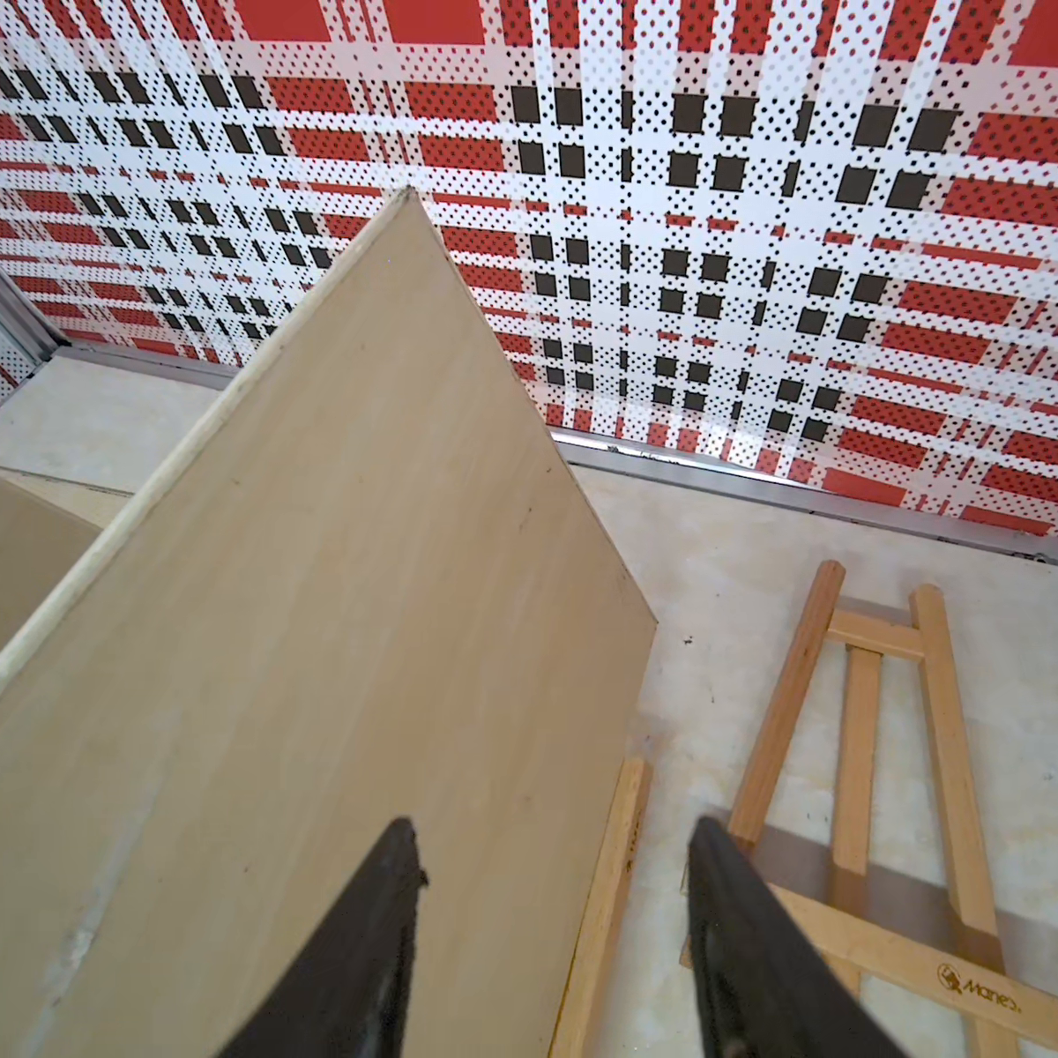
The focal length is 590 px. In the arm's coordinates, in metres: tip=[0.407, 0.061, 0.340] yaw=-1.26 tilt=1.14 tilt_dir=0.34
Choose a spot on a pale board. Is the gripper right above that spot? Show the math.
Pale board: pixel (341, 637)
Going straight down, the gripper lands at: (573, 980)
Gap right in the image ≈ -0.072 m
Gap up in the image ≈ 0.074 m
Image right, in the arm's axes = (cos(yaw), sin(yaw)) = (cos(-1.26), sin(-1.26)) = (0.306, -0.952)
Image up, in the arm's axes = (-sin(yaw), cos(yaw)) = (0.952, 0.306)
Move = gap right × image right + gap up × image up = -0.072 × (0.306, -0.952) + 0.074 × (0.952, 0.306) = (0.048, 0.091) m
New position = tip + move = (0.407, 0.061) + (0.048, 0.091) = (0.455, 0.152) m
Length of the move = √(0.048² + 0.091²) = 0.103 m
Lined up (within 0.02 m)? 0.103 ≥ 0.02, so no
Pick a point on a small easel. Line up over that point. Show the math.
Small easel: pixel (1006, 1008)
Going straight down, the gripper lands at: (573, 980)
Gap right in the image ≈ 0.215 m
Gap up in the image ≈ -0.009 m
Image right, in the arm's axes = (cos(yaw), sin(yaw)) = (cos(-1.26), sin(-1.26)) = (0.306, -0.952)
Image up, in the arm's axes = (-sin(yaw), cos(yaw)) = (0.952, 0.306)
Move = gap right × image right + gap up × image up = 0.215 × (0.306, -0.952) + (-0.009) × (0.952, 0.306) = (0.057, -0.207) m
New position = tip + move = (0.407, 0.061) + (0.057, -0.207) = (0.464, -0.146) m
Length of the move = √(0.057² + (-0.207)²) = 0.215 m
Lined up before moving (within 0.02 m)? 0.215 ≥ 0.02, so no
